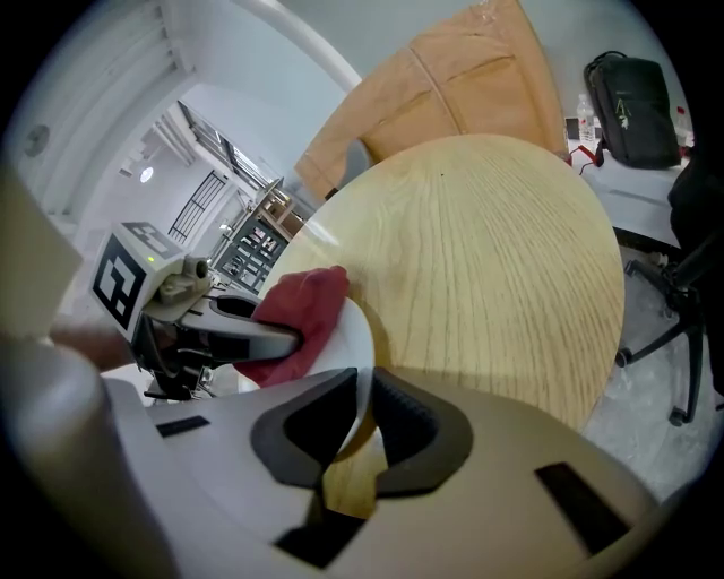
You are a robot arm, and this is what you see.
1. Guess how far the white round plate located at (358,340) is from the lens. In centimeters, please. Just the number.
13.1
2. what depth is the spot at (365,190) at
In centimeters, please. Just the number.
32.8
3. Of the spot at (395,130) and the spot at (266,382), which sits deeper in the scene?
spot at (395,130)
4. How far off is the white round plate located at (358,340) from the spot at (365,190)? In centimeters, please. Just the number.
31.0
5. The spot at (434,270) to the spot at (425,197), how far? In centimeters, please. Just the number.
11.4
6. Need depth of the spot at (434,270) from the camera. In centimeters, please. Just the number.
13.2
7. Hey, which is nearer the camera, the spot at (425,197) or the spot at (301,311)?
spot at (301,311)
